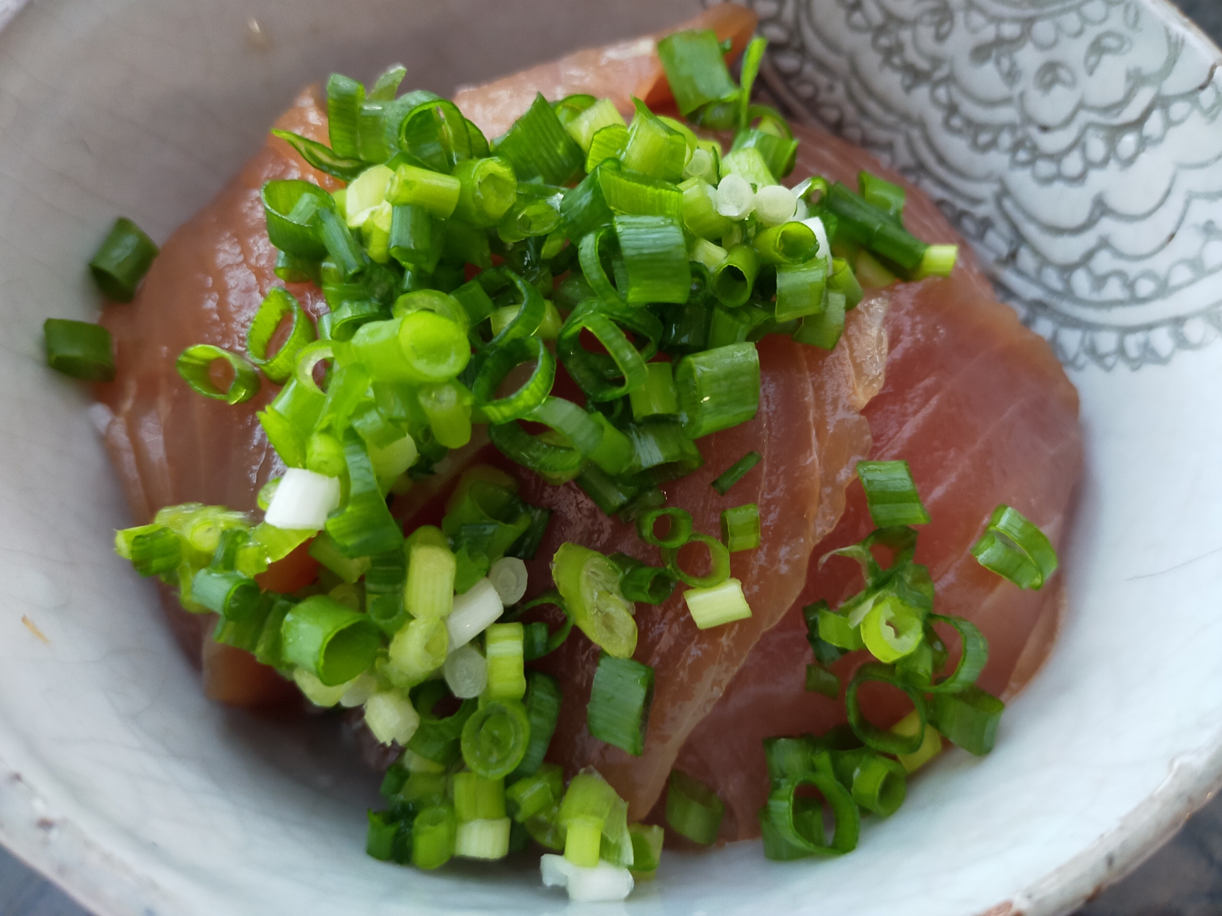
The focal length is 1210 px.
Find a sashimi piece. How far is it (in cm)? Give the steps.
Position in the image: (187, 420)
Edges: (208, 692), (307, 91)
Span in the image = sqrt((307 - 208)**2 + (692 - 91)**2) = 609 px
Actual span ~ 6.4 cm
Depth = focal length * actual span / span in the image = 1210 * 6.4 / 609 = 12.7 cm
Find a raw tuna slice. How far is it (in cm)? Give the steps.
Position in the image: (958, 467)
Edges: (755, 835), (997, 302)
Span in the image = sqrt((997 - 755)**2 + (835 - 302)**2) = 585 px
Actual span ~ 6.2 cm
Depth = focal length * actual span / span in the image = 1210 * 6.2 / 585 = 12.8 cm
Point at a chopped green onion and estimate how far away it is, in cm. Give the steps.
Position in the image: (363, 508)
Edges: (350, 429), (368, 554)
Span in the image = sqrt((368 - 350)**2 + (554 - 429)**2) = 126 px
Actual span ~ 1.1 cm
Depth = focal length * actual span / span in the image = 1210 * 1.1 / 126 = 10.6 cm
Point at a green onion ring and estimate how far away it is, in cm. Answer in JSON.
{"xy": [614, 345], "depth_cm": 11.0}
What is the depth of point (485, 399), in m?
0.108
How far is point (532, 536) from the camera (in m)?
0.118
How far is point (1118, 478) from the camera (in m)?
0.134
